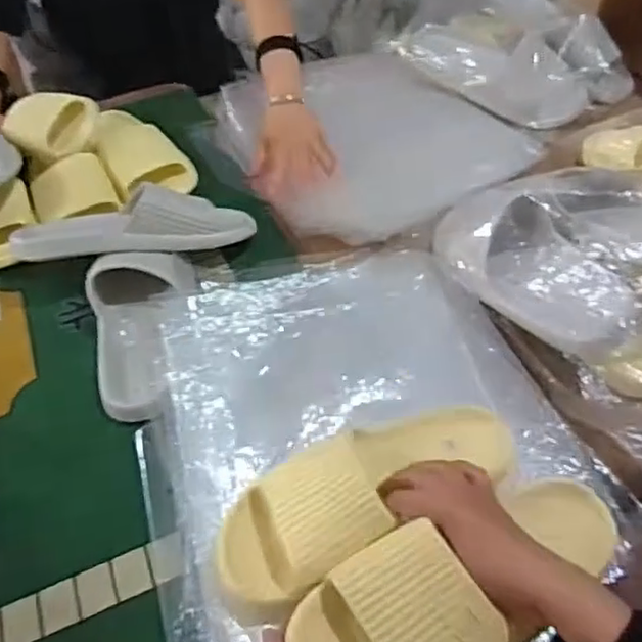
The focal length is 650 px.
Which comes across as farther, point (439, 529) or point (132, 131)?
point (132, 131)

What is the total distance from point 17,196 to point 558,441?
0.701 meters

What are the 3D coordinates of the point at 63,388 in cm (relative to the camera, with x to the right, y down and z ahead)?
(-26.8, 7.1, 68.0)

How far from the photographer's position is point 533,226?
2.085 ft

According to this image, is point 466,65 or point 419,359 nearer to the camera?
point 419,359

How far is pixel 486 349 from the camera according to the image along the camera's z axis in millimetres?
644

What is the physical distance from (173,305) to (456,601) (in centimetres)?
39.6

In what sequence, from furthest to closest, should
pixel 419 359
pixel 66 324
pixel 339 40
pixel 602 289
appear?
pixel 339 40 → pixel 66 324 → pixel 419 359 → pixel 602 289

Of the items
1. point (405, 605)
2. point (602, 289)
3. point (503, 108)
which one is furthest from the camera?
point (503, 108)

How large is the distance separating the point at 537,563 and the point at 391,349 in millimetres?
268

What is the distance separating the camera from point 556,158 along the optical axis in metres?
0.882

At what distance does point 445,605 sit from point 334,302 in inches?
13.53

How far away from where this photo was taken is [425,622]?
1.392ft

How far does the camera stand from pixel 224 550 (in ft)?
1.669

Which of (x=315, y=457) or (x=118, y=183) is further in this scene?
(x=118, y=183)

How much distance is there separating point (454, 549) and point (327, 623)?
0.104 metres

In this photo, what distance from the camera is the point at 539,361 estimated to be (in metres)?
0.640

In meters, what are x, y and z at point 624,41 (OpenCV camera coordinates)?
(0.459, -0.423, 0.987)

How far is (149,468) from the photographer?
0.592 metres

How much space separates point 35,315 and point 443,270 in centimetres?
46.9

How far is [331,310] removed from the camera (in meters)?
0.684

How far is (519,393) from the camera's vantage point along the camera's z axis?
0.611m

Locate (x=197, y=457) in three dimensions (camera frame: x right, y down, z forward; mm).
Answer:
(-106, 117, 561)
